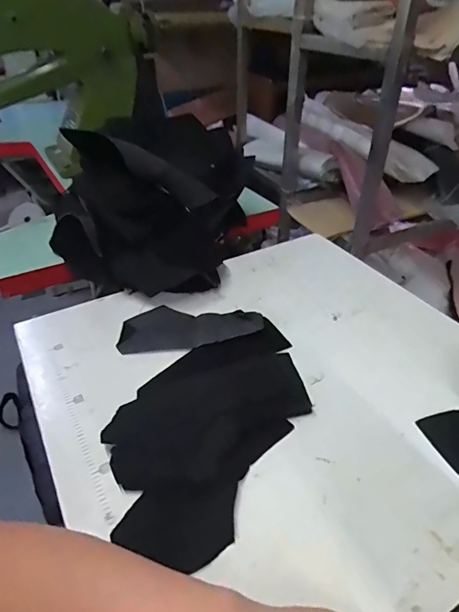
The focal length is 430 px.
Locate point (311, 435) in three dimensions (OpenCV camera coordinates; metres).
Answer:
(0.085, 0.134, 0.441)

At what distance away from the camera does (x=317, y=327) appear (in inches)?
22.58

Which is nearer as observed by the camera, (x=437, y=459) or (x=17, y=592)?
(x=17, y=592)

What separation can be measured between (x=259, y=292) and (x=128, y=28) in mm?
706

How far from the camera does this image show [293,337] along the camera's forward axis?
56.7cm

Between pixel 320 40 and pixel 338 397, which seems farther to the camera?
pixel 320 40

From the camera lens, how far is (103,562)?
0.919 feet

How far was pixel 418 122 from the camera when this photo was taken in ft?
4.262

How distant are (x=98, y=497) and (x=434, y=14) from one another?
3.367 feet

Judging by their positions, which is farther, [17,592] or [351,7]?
[351,7]

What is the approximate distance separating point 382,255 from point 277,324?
108.7 cm

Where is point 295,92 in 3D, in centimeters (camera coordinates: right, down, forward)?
(17.5, -56.8, 113.0)

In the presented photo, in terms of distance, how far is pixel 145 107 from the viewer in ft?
3.290

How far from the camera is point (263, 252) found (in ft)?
2.417

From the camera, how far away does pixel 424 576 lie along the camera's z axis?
33.9 centimetres

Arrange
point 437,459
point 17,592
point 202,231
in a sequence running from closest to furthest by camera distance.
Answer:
point 17,592
point 437,459
point 202,231

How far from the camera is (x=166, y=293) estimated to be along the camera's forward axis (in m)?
0.623

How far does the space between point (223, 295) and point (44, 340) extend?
0.832ft

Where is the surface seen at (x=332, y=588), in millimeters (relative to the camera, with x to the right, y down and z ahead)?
(81, 220, 332)

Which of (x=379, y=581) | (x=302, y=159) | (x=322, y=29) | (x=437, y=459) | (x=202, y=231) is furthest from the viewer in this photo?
(x=302, y=159)

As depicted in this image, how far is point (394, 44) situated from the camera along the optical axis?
0.819m

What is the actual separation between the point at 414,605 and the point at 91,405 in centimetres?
34.6

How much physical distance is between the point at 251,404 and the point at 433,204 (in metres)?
1.053
